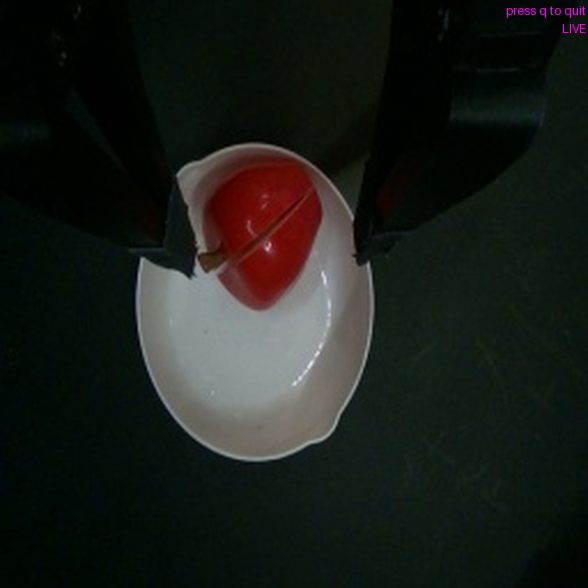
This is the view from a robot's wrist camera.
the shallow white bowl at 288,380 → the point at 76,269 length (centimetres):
12.3
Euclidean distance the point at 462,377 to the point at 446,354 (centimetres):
1.4
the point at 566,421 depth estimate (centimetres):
20.9
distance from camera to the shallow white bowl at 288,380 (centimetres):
19.8
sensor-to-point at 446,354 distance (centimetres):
20.4
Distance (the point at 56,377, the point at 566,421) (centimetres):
29.2
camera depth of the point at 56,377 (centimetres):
19.7
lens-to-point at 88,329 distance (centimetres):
19.6
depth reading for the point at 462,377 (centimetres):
20.5
